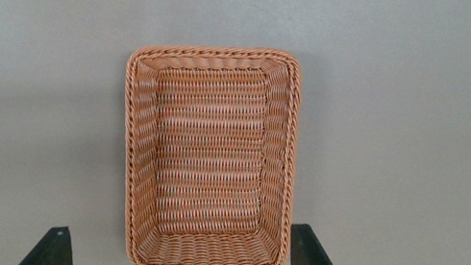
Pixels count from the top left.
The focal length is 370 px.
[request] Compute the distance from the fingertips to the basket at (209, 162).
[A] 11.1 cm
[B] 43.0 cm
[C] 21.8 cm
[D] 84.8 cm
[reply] B
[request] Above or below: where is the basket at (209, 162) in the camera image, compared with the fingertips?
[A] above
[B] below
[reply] A
